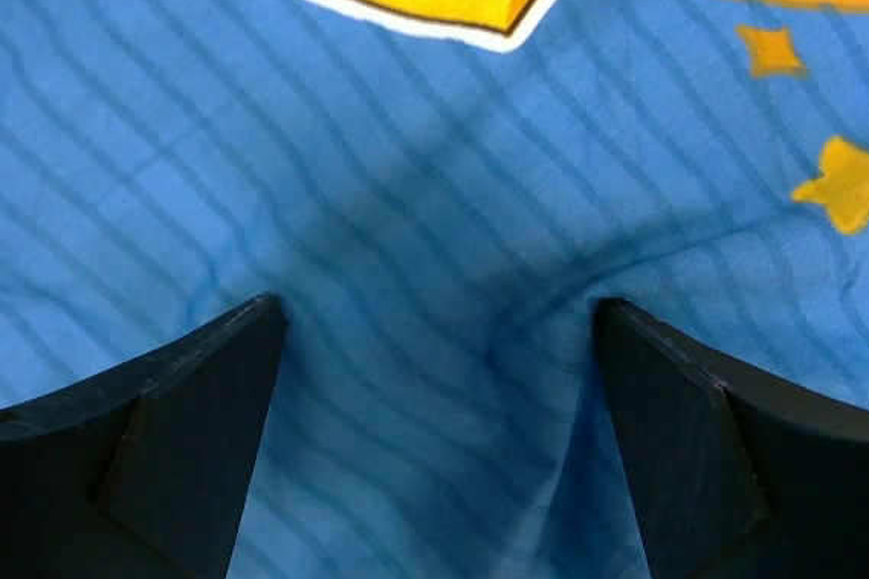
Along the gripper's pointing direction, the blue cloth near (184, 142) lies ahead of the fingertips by two centimetres.
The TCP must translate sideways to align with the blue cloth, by six centimetres left.
